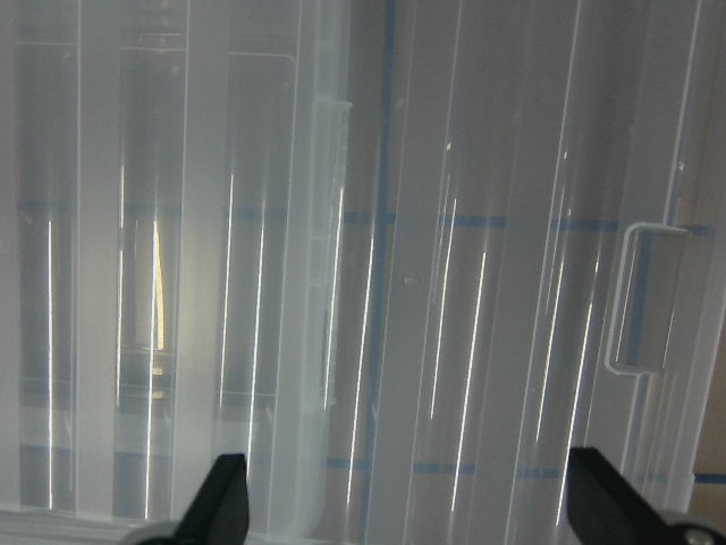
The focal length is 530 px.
In camera coordinates, the spot at <361, 124> has a depth of 18.0 inches.
The camera's distance to the spot at <592, 261> comes out to 18.6 inches.
The spot at <700, 229> appears at a camera distance of 18.3 inches.
Along the camera's viewing axis, the spot at <480, 261> is 18.7 inches out.
